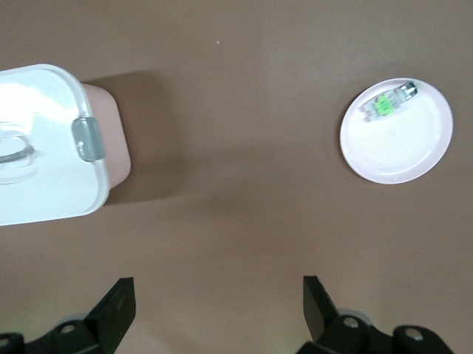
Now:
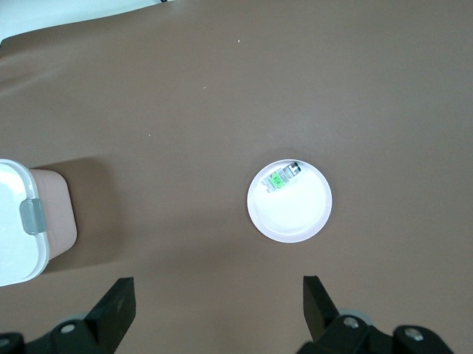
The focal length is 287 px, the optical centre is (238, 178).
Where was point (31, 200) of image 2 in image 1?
[85, 119]
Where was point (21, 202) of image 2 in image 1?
[72, 121]
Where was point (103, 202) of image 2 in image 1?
[160, 127]
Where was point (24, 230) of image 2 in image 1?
[79, 156]
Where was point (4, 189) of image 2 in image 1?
[51, 103]
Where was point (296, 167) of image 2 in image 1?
[413, 88]
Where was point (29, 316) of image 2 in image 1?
[84, 248]
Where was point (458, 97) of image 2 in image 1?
out of view
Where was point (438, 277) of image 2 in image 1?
out of view
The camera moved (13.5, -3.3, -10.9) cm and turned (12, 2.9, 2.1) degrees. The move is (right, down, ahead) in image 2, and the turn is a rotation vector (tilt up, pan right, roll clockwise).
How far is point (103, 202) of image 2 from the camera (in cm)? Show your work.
In image 1: (160, 127)
Lens distortion: small
With the camera's turn undone = (160, 127) rotated by (-12, -2.9, -2.1) degrees = (145, 190)
Disparity in x = 145 - 103 = 42 px
Pixels from centre = 145 - 238 = -93 px
Depth = (focal length * move right - pixels from centre * move ahead) / disparity = (287 * 13.5 - (-93) * (-10.9)) / 42 = (3874.5 - 1013.7) / 42 = 2860.8 / 42 = 68.1 cm
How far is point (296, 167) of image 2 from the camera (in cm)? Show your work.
In image 1: (413, 88)
Lens distortion: small
With the camera's turn undone = (413, 88) rotated by (-12, -2.9, -2.1) degrees = (385, 147)
Disparity in x = 385 - 296 = 89 px
Pixels from centre = 385 - 238 = 147 px
Depth = (focal length * move right - pixels from centre * move ahead) / disparity = (287 * 13.5 - 147 * (-10.9)) / 89 = (3874.5 - (-1602.3)) / 89 = 5476.8 / 89 = 61.5 cm
